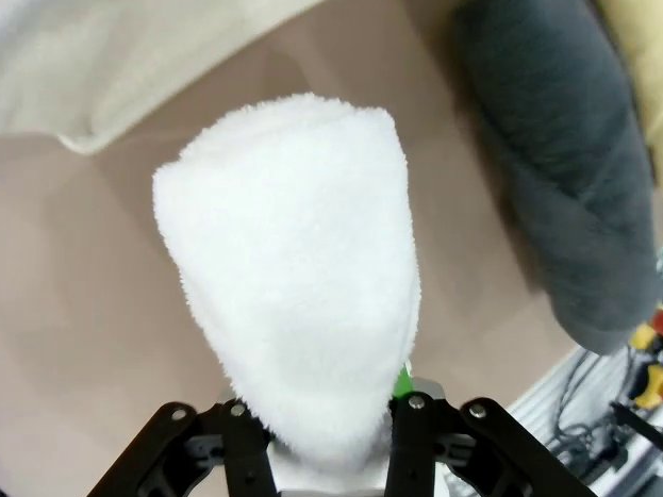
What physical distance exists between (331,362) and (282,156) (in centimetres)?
5.2

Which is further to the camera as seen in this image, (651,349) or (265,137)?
(651,349)

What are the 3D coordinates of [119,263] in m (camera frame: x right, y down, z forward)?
(-0.116, 0.008, 0.190)

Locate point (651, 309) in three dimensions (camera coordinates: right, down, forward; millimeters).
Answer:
(192, 36, 172)

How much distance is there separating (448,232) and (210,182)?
0.174 m

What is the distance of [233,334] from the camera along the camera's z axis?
3.67 inches

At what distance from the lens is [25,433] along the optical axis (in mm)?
199

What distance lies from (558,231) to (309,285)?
0.496ft

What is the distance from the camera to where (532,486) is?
0.069 metres

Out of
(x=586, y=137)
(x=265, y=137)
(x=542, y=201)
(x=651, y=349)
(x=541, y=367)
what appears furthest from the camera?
(x=651, y=349)

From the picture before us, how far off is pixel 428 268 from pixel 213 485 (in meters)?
0.219

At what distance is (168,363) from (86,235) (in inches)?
3.50

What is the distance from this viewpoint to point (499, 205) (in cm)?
22.9

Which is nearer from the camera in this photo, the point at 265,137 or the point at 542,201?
the point at 265,137

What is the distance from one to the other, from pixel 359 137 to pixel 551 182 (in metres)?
0.129

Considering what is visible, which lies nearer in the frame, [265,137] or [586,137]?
[265,137]

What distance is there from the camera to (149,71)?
15.3 cm

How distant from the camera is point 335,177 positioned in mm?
85

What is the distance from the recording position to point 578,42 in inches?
5.07

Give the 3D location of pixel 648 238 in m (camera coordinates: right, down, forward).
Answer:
(0.175, -0.006, 0.162)

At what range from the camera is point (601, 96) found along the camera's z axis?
0.443ft

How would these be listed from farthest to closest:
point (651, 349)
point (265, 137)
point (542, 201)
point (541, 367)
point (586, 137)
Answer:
point (651, 349), point (541, 367), point (542, 201), point (586, 137), point (265, 137)

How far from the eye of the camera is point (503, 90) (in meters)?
0.160
